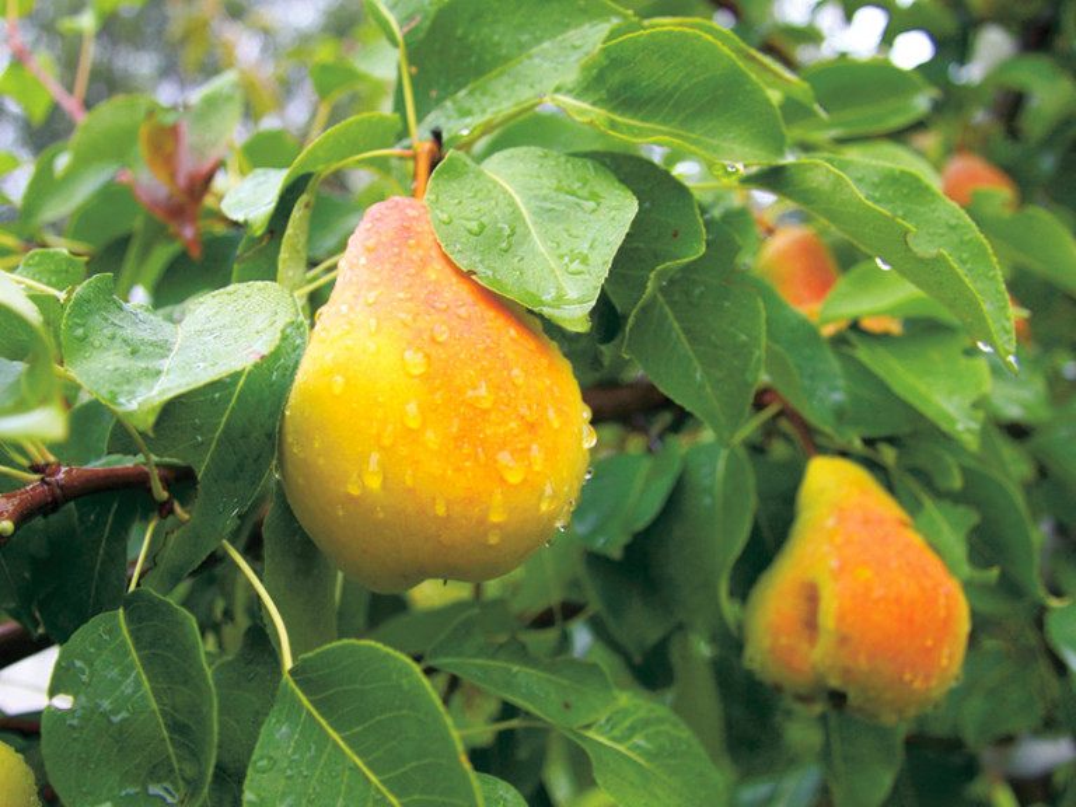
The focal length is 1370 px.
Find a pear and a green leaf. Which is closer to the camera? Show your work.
Pear: pixel (429, 416), depth ~ 30.2 cm
Green leaf: pixel (904, 233), depth ~ 34.4 cm
Depths: 30.2 < 34.4
Closer to the camera: pear
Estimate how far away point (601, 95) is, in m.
0.361
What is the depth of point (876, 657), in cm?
41.0
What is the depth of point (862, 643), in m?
0.412
